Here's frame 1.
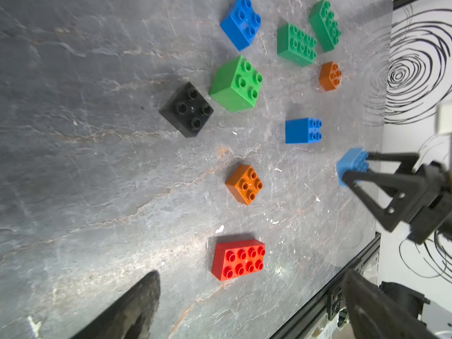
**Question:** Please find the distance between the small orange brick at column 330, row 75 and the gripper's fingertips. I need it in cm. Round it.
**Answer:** 34 cm.

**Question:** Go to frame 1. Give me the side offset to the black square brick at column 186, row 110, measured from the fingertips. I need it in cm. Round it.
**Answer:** Left: 5 cm.

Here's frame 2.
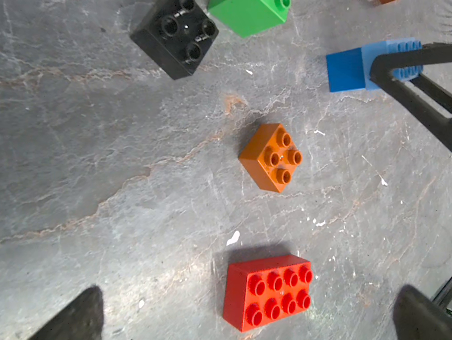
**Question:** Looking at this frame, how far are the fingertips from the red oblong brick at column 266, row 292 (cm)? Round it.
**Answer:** 11 cm.

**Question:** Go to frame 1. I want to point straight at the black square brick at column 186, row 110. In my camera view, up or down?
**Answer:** Up.

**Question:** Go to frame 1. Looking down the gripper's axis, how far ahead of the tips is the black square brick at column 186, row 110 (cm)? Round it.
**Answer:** 10 cm.

